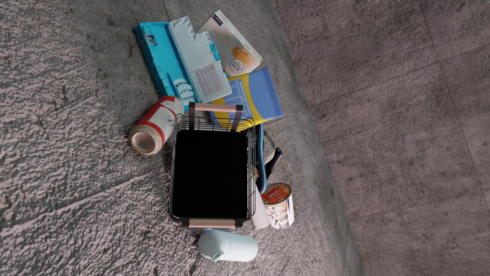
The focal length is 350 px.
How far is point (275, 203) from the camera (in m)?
1.164
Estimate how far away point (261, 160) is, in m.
1.199
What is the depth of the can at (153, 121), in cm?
74.4
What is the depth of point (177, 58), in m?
0.842
